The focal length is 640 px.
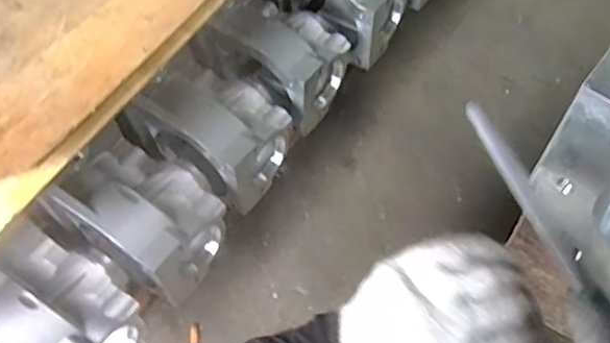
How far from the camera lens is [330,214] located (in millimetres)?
1099

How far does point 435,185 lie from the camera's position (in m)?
1.140

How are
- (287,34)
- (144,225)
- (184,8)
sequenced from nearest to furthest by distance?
(184,8) → (144,225) → (287,34)

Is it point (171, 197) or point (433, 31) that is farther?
point (433, 31)

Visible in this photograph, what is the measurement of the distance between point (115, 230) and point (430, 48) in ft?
2.671

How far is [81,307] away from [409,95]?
75.9 centimetres

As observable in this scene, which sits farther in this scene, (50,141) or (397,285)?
(50,141)

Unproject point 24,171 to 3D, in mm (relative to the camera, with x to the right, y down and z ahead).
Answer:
(-258, 0, 595)

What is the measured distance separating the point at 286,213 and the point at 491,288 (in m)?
0.759

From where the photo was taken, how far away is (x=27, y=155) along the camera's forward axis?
594mm

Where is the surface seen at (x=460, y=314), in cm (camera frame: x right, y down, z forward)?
(8.5, 7.8, 34.3)

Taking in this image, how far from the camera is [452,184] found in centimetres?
113.6

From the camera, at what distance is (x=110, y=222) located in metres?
0.782

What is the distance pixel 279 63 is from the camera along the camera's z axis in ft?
3.039

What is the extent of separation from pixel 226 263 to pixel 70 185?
0.351 metres

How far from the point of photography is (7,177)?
595mm

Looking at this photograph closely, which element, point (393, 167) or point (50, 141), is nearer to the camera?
point (50, 141)

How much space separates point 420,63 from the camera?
1.315 m

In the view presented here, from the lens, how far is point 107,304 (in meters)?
0.762

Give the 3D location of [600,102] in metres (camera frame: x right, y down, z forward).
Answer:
(0.182, -0.042, 0.390)

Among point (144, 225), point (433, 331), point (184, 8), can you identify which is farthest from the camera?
point (144, 225)

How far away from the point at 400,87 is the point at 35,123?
0.805 metres

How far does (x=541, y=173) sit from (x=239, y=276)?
28.51 inches
